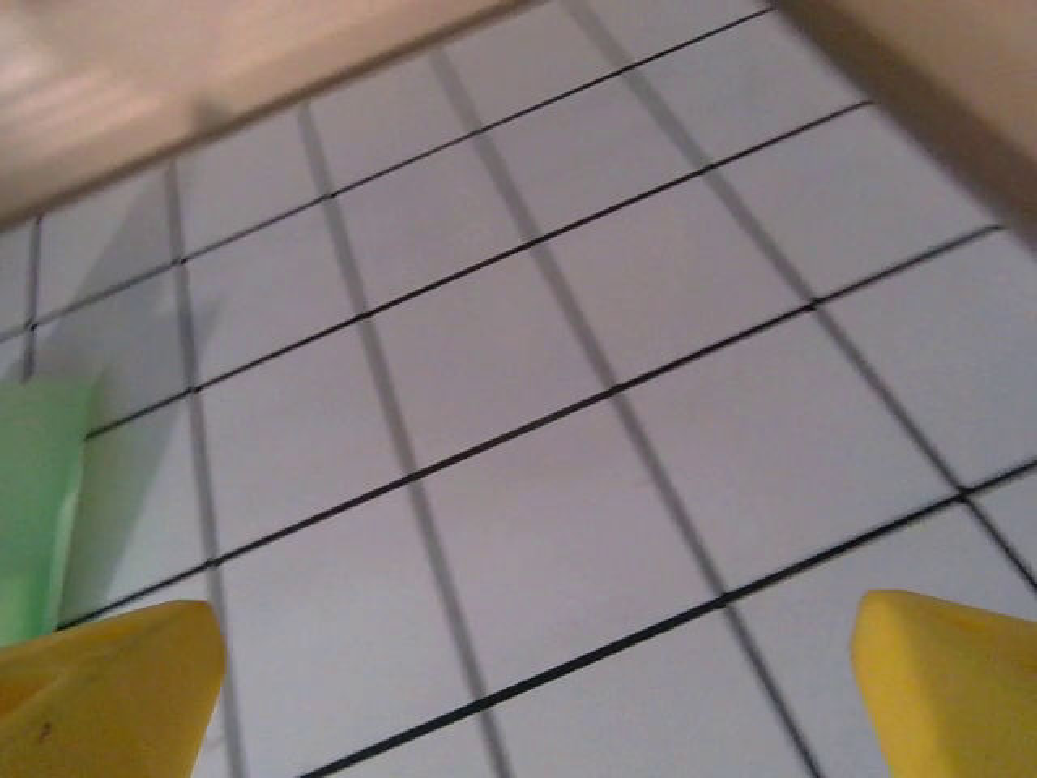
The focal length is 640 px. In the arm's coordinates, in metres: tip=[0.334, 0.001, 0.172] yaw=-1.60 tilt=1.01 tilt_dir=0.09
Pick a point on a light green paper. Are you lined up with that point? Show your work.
Light green paper: at (44, 414)
Spot straight below the gripper: (619, 717)
Offset right in the picture: about -0.301 m
Offset up in the picture: about 0.155 m
Picture right, in the arm's axes = (cos(yaw), sin(yaw)) = (cos(-1.60), sin(-1.60)) = (-0.029, -1.000)
Picture up, in the arm's axes = (-sin(yaw), cos(yaw)) = (1.000, -0.029)
Move = offset right * picture right + offset up * picture up = -0.301 * (-0.029, -1.000) + 0.155 * (1.000, -0.029) = (0.164, 0.297) m
New position = tip + move = (0.334, 0.001) + (0.164, 0.297) = (0.498, 0.298) m
Distance to move = sqrt(0.164^2 + 0.297^2) = 0.339 m
Lined up (within 0.02 m)? 0.339 >= 0.02, so no
